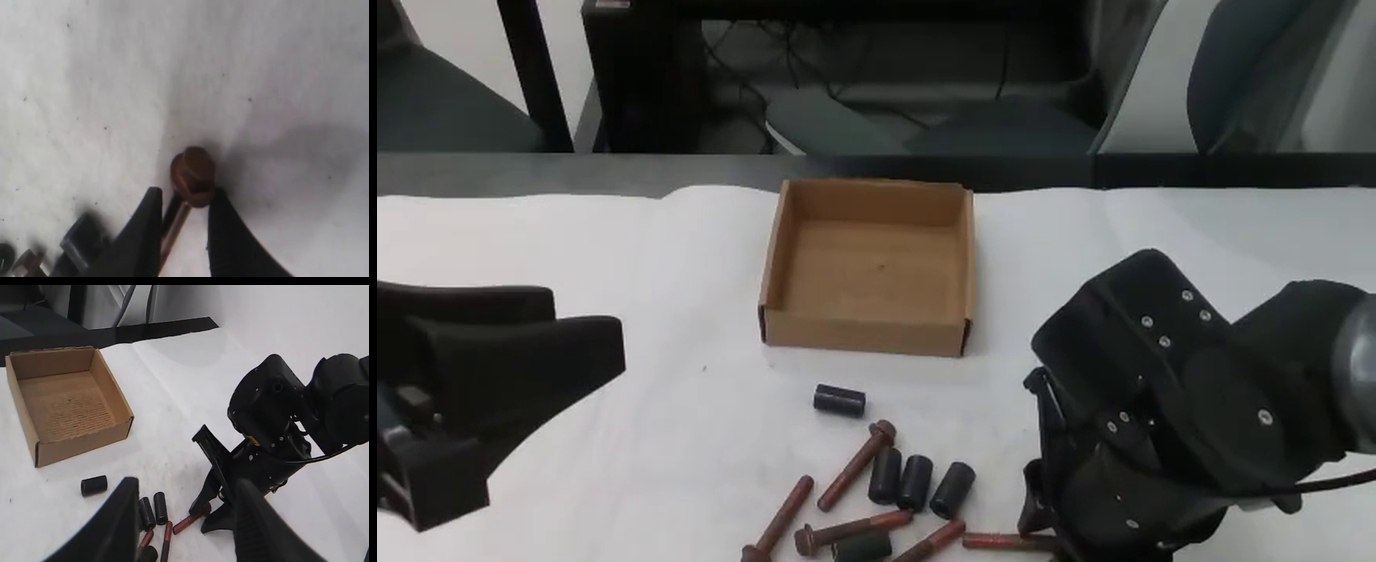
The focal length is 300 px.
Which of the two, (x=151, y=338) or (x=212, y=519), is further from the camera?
(x=151, y=338)

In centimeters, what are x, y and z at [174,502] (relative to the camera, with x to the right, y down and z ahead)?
(-1.2, 10.1, 38.9)

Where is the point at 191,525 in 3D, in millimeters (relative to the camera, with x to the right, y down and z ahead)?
(9, 127, 378)

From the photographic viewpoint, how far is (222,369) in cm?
62.4

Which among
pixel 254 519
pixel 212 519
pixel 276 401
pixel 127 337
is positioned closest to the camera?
pixel 254 519

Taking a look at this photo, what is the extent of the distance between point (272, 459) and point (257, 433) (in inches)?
1.30

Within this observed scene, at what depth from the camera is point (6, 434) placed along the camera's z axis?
0.36 metres

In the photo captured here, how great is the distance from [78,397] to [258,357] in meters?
0.40

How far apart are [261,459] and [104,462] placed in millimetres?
199

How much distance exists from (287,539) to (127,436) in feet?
1.16

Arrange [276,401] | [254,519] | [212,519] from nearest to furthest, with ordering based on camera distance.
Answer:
[254,519] < [276,401] < [212,519]

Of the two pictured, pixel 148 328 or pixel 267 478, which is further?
pixel 148 328

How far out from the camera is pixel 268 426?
27.6cm

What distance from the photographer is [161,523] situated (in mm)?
361

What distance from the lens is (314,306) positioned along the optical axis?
54.2cm

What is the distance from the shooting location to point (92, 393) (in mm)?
446

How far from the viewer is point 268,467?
300 mm

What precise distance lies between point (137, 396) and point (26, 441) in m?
0.18

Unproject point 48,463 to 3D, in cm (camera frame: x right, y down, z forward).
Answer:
(-15.9, 4.7, 35.5)

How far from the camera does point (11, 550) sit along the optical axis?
292 millimetres

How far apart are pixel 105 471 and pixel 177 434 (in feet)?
0.42

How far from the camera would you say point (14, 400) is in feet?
1.27

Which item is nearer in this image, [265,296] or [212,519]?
[212,519]
